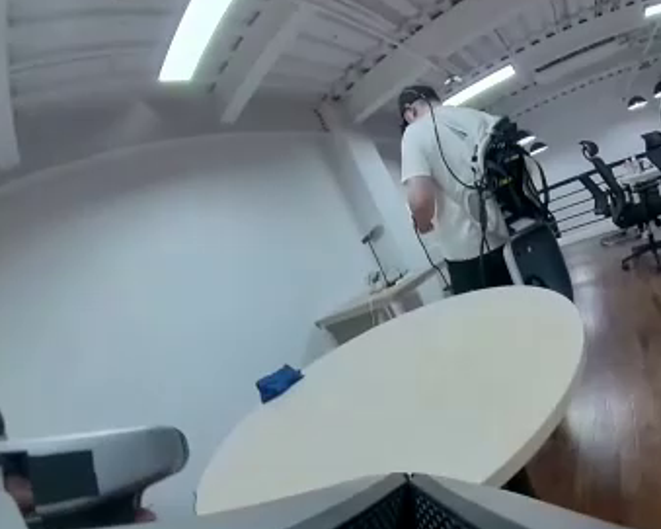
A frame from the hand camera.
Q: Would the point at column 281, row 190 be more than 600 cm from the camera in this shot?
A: No
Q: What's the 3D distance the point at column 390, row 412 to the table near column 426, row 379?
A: 10 cm
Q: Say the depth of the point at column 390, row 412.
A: 43 cm
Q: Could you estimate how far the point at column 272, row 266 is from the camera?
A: 247 cm
